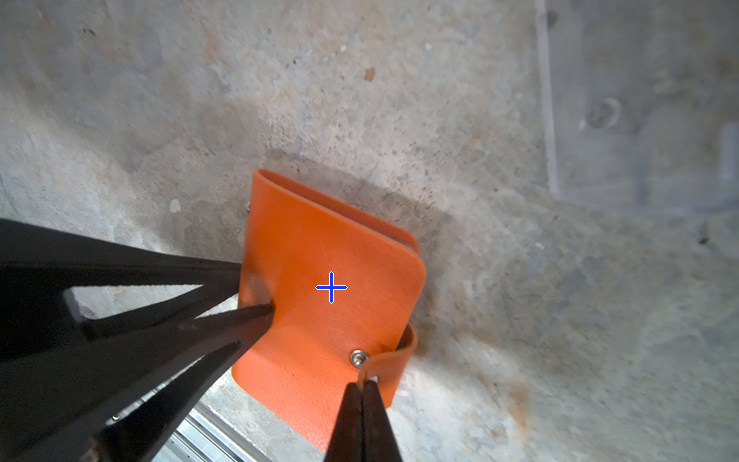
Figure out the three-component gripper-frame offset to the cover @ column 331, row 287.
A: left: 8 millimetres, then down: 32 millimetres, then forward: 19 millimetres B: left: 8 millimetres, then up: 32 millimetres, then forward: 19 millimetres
B
